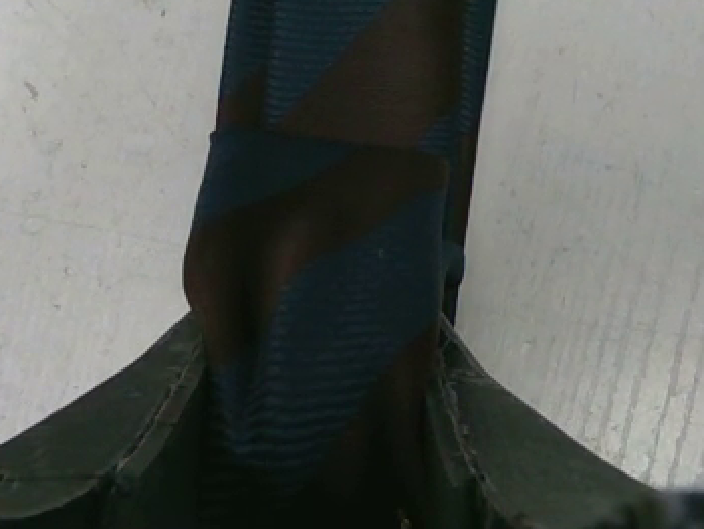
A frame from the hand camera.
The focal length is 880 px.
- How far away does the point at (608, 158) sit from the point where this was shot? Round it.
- 16 cm.
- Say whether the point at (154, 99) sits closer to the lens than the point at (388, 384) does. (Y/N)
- N.
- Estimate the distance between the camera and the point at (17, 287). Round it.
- 16 cm.
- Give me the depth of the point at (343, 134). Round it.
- 14 cm.
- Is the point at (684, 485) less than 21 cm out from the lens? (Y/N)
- Y.
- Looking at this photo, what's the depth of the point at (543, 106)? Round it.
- 16 cm.
